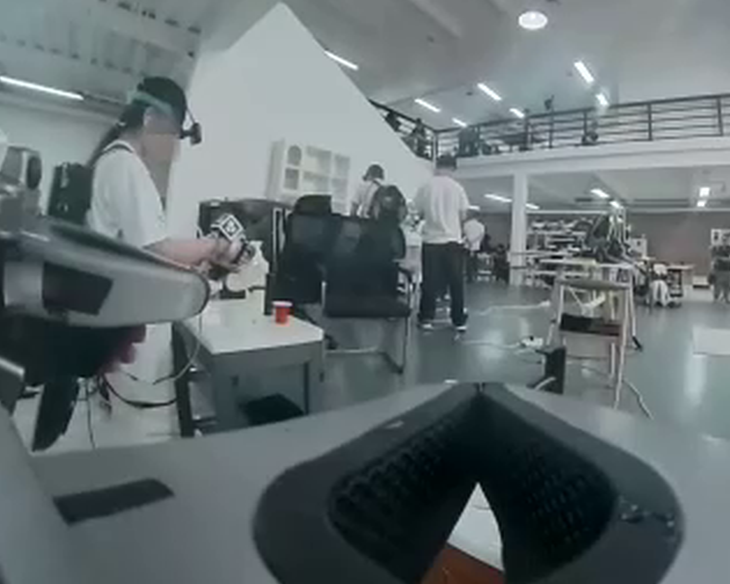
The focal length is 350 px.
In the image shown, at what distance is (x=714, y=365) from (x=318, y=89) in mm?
5158

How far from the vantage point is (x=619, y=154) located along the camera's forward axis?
428.4 cm

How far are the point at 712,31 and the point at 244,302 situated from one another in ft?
23.587

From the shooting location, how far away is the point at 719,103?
2921mm

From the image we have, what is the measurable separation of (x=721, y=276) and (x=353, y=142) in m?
6.227

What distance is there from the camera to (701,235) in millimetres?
4040

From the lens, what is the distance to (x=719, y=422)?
3.704ft

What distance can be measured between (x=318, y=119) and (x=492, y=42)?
174.23 inches

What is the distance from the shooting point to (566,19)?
4.450 m

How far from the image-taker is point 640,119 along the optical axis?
4.014 meters

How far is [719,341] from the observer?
6.878 feet

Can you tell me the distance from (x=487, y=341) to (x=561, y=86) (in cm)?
556.8

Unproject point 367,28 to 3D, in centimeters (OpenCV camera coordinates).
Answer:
(-31.2, -558.6, 647.1)

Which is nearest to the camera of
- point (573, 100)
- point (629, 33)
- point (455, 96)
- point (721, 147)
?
point (721, 147)

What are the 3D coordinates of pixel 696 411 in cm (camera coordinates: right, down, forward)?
(159.7, 73.2, 128.5)

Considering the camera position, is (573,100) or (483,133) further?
(483,133)

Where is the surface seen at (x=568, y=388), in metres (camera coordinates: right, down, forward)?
(1.130, 0.614, 1.825)

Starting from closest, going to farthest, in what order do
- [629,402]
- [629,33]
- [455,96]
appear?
[629,402] < [629,33] < [455,96]

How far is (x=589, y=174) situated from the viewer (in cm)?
491.6

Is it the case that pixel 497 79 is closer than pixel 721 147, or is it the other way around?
pixel 721 147

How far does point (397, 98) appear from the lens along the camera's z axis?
7809mm

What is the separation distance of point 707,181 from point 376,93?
7.504m

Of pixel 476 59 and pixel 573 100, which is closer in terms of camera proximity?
pixel 573 100
